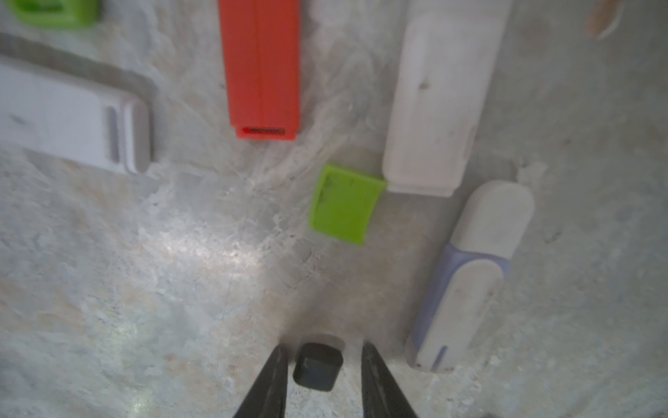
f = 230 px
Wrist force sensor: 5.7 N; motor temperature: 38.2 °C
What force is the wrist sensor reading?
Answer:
5.7 N
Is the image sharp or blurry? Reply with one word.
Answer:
Blurry
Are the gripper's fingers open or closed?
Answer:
The gripper's fingers are open, with a gap between them.
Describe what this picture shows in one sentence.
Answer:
Several small plastic-looking items in white, red, green, lilac and black lie scattered on a mottled grey surface, with two dark gripper fingers at the bottom edge.
